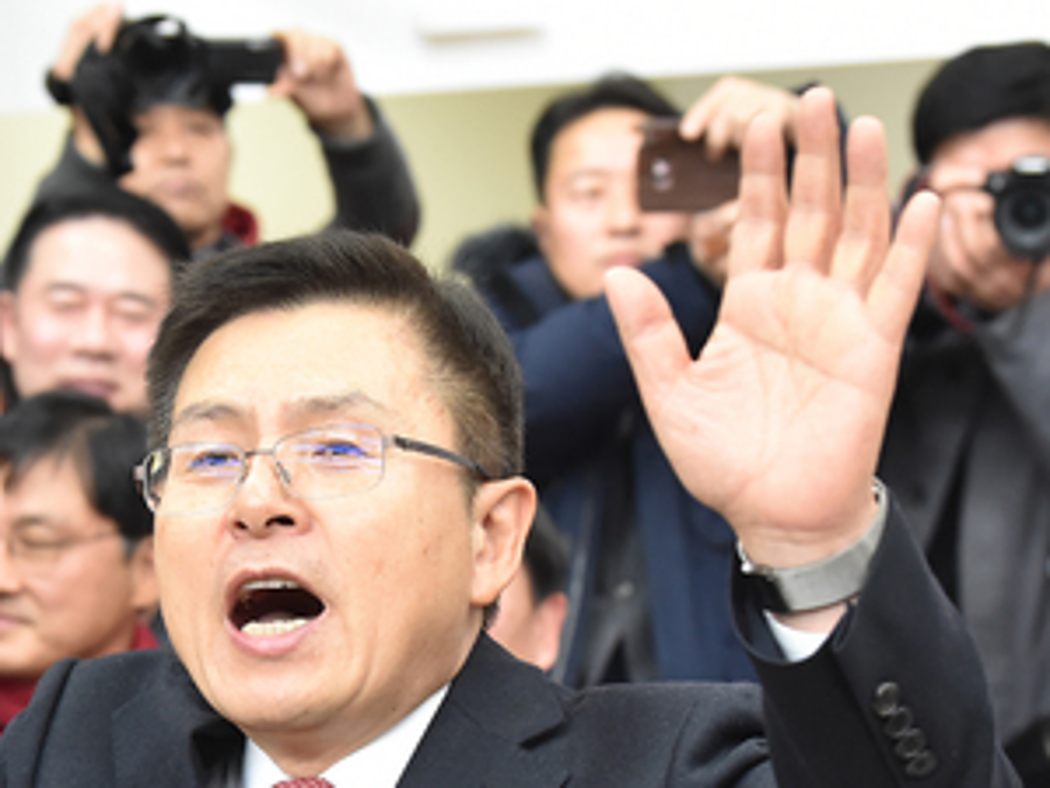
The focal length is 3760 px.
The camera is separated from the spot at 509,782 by 167.3 centimetres.
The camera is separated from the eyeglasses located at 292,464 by 169.7 centimetres.
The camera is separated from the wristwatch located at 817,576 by 153.7 centimetres.
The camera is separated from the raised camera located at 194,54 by 297.9 centimetres.
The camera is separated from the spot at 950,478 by 288.0 centimetres.
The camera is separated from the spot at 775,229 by 156.8 centimetres.
